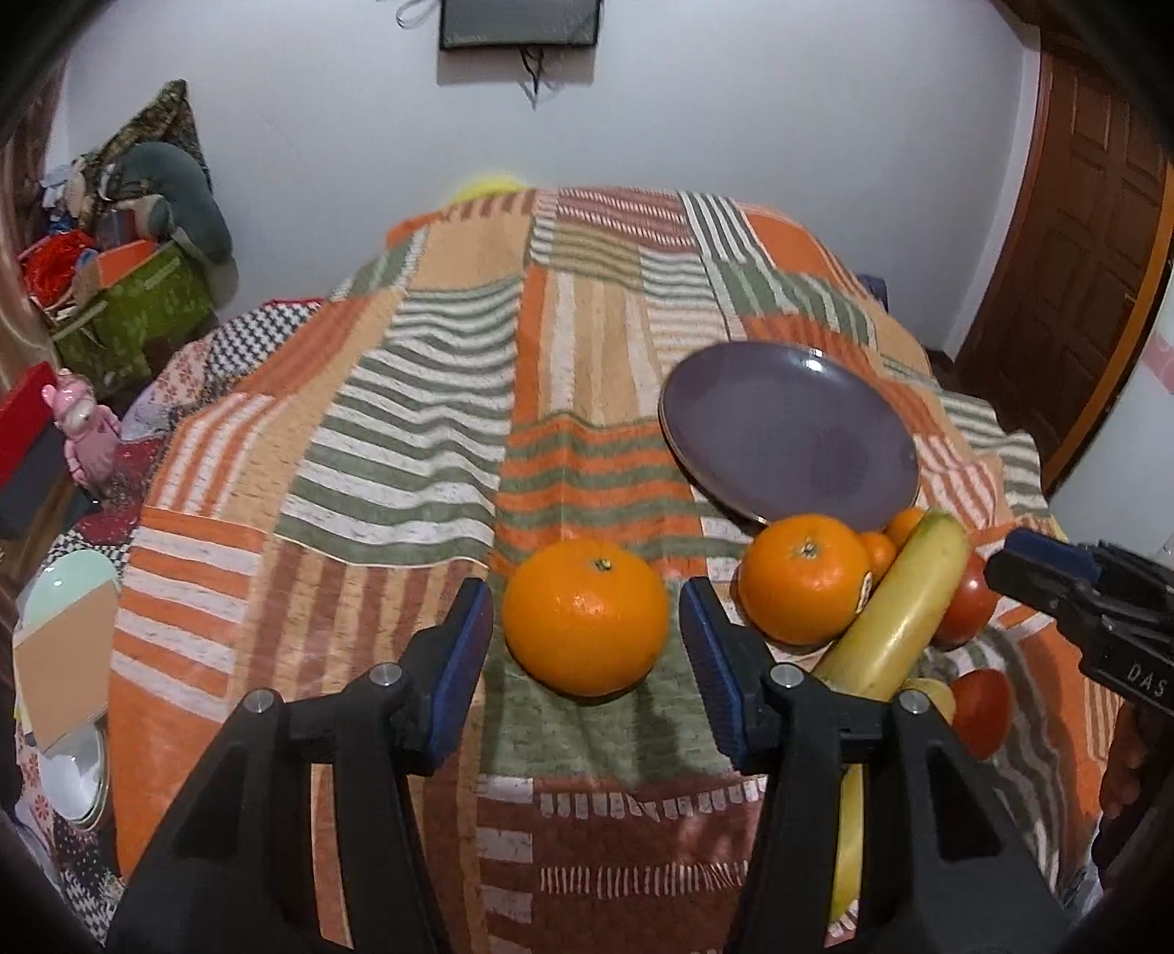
**Tell me how wide the large orange @ (585, 607) is. Report lengths in inches. Leave out the unit.**
2.5

**Distance of the large orange @ (585, 607) from the lens? Report lengths in inches. Leave out the unit.**
6.2

**Straight-line distance, the purple plate @ (776, 432) to the striped patchwork cover @ (462, 412)? Report lengths in inches. Leave out the unit.**
8.5

